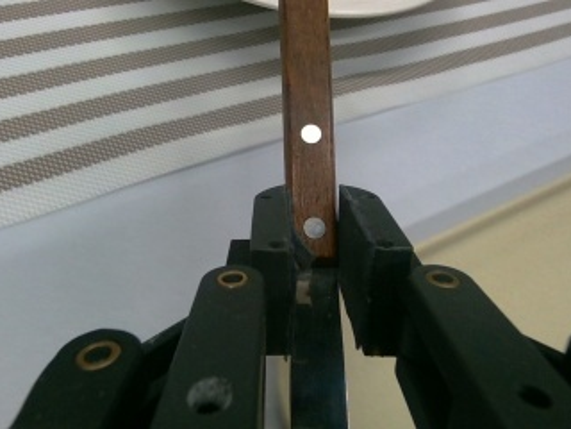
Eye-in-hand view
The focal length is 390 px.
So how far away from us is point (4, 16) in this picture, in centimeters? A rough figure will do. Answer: About 18 centimeters.
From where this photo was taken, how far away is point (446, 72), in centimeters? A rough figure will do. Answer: About 22 centimeters.
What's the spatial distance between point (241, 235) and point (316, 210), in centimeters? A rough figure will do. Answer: About 6 centimeters.
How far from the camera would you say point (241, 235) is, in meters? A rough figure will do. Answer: About 0.16 meters.
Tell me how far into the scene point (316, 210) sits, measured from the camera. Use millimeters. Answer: About 102 millimeters.
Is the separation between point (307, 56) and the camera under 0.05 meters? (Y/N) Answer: N.
